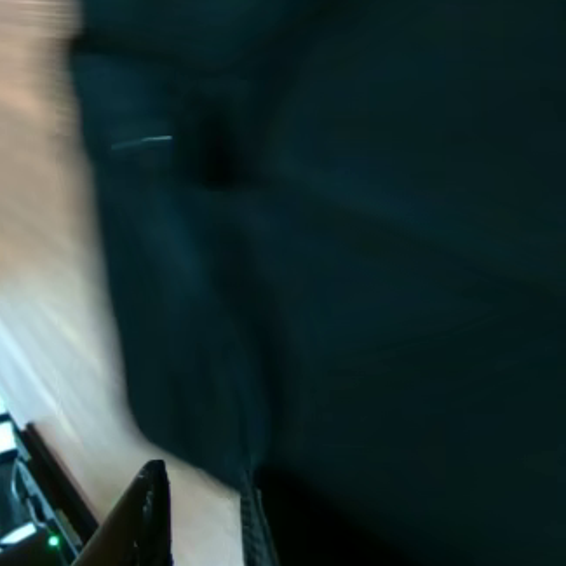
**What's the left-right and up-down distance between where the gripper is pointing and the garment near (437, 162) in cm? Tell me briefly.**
Move the gripper 4.6 cm right and 4.5 cm up.

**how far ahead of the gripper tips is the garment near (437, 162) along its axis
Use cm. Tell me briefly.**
That'd be 4.5 cm.

